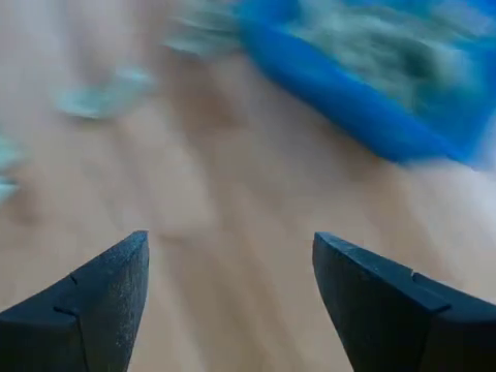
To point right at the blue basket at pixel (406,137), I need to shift 104 mm right and 15 mm up.
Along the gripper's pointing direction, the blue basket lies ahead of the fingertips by 91 mm.
